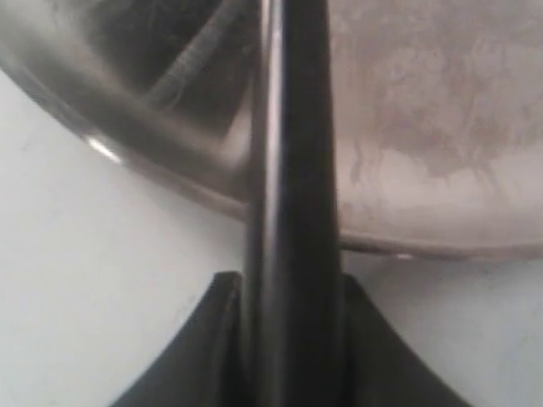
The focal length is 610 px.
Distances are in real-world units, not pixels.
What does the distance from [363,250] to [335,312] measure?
4.7 centimetres

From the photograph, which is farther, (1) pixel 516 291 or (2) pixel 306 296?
(1) pixel 516 291

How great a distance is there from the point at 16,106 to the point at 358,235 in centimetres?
9.7

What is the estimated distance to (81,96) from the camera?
144 millimetres

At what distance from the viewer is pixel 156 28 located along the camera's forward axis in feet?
0.503

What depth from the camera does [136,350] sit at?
142mm

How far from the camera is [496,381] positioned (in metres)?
0.136

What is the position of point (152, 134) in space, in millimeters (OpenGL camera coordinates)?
(-27, 16, -143)

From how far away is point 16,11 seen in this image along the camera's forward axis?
0.491ft

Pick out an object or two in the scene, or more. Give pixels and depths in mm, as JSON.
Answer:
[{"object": "plate", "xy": [479, 244], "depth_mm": 136}, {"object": "knife", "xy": [287, 150], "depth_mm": 101}, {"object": "plain white table", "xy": [5, 276], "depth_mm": 150}]

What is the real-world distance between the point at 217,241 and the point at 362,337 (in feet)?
0.202

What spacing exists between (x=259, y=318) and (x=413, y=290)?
6.2cm

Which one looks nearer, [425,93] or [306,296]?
[306,296]

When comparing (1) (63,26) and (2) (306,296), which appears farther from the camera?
(1) (63,26)

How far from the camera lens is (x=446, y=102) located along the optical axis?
15.3 cm

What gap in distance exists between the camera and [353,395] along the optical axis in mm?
80

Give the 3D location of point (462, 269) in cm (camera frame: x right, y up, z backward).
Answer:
(4.5, -1.5, -14.4)

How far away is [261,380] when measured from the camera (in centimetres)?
8.7
